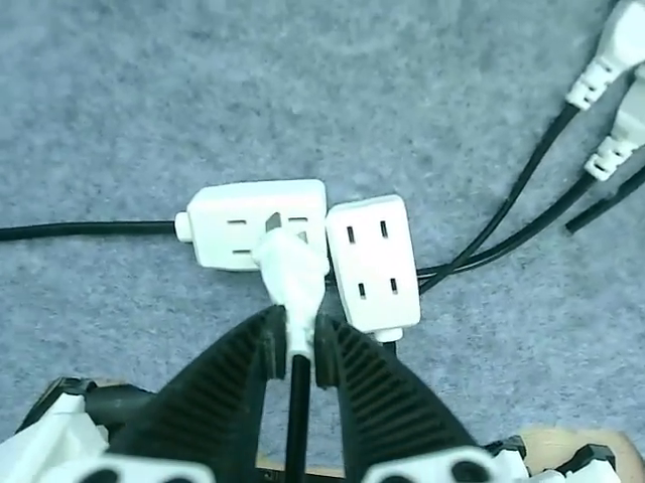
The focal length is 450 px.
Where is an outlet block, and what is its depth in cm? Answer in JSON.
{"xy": [238, 226], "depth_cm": 16.2}
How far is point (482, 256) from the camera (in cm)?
19.1
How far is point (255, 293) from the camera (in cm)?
19.8
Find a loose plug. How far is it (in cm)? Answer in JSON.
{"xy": [607, 60], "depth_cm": 15.6}
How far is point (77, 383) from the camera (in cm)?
21.7
